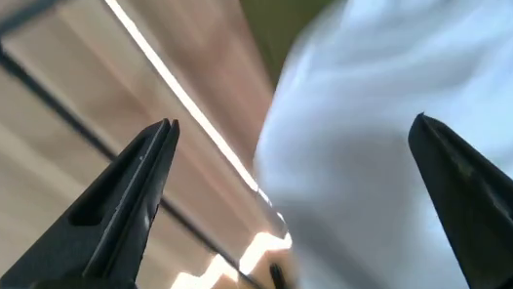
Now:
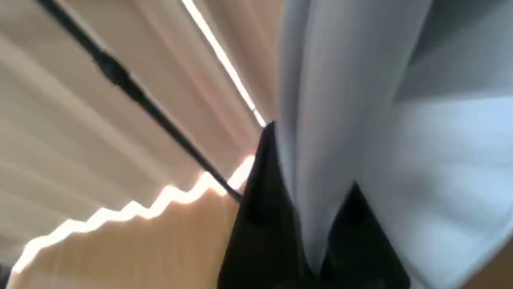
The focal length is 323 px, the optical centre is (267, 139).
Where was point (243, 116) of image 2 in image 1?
[245, 196]
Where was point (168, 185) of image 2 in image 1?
[181, 272]
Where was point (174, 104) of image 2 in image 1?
[183, 195]
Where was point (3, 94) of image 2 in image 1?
[31, 202]
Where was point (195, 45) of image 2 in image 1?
[200, 141]
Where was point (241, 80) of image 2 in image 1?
[243, 166]
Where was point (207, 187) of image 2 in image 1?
[220, 274]
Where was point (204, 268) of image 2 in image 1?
out of view
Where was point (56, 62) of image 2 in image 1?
[79, 170]
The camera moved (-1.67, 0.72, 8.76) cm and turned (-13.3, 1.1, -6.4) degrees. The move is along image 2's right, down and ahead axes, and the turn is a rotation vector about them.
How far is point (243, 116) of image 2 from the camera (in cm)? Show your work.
In image 1: (245, 196)
Lens distortion: small
With the camera's turn undone = (245, 196) rotated by (13.3, -1.1, 6.4) degrees = (237, 117)
Disparity in x = 237 - 243 = -6 px, too small to triangulate
Estimated depth ~ 105.0 cm
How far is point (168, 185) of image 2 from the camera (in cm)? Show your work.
In image 1: (181, 272)
Lens distortion: small
With the camera's turn undone = (181, 272) rotated by (13.3, -1.1, 6.4) degrees = (170, 181)
Disparity in y = 181 - 185 = -4 px, too small to triangulate
Estimated depth ~ 132.7 cm
